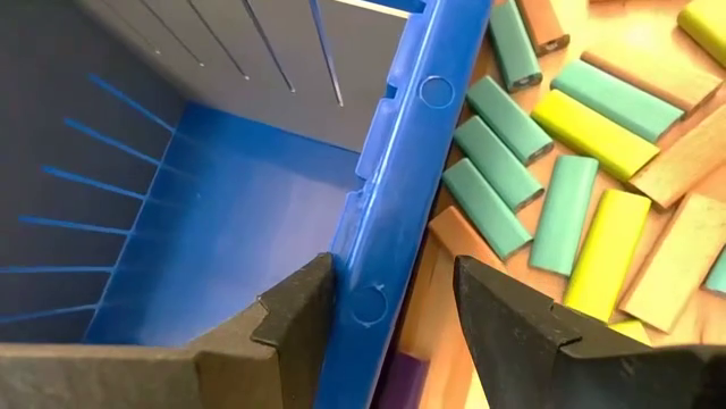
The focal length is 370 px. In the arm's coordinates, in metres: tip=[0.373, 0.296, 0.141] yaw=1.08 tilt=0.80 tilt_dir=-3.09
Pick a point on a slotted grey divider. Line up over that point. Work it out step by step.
Slotted grey divider: at (263, 100)
Where the gripper would land: (399, 271)
Offset right in the picture ≈ -0.117 m
Offset up in the picture ≈ 0.130 m
Picture right, in the arm's axes = (cos(yaw), sin(yaw)) = (cos(1.08), sin(1.08)) = (0.471, 0.882)
Picture up, in the arm's axes = (-sin(yaw), cos(yaw)) = (-0.882, 0.471)
Move = offset right × picture right + offset up × picture up = -0.117 × (0.471, 0.882) + 0.130 × (-0.882, 0.471) = (-0.170, -0.042) m
Target = tip + move = (0.373, 0.296) + (-0.170, -0.042) = (0.203, 0.254) m
Length of the move = √((-0.170)² + (-0.042)²) = 0.175 m
Lined up before the move (within 0.02 m)? 0.175 ≥ 0.02, so no
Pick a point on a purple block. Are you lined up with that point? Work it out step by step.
Purple block: at (406, 373)
Where the gripper would land: (399, 271)
Offset right in the picture ≈ -0.061 m
Offset up in the picture ≈ -0.045 m
Picture right, in the arm's axes = (cos(yaw), sin(yaw)) = (cos(1.08), sin(1.08)) = (0.471, 0.882)
Picture up, in the arm's axes = (-sin(yaw), cos(yaw)) = (-0.882, 0.471)
Move = offset right × picture right + offset up × picture up = -0.061 × (0.471, 0.882) + (-0.045) × (-0.882, 0.471) = (0.011, -0.075) m
Target = tip + move = (0.373, 0.296) + (0.011, -0.075) = (0.384, 0.221) m
Length of the move = √(0.011² + (-0.075)²) = 0.076 m
Lined up (within 0.02 m)? 0.076 ≥ 0.02, so no
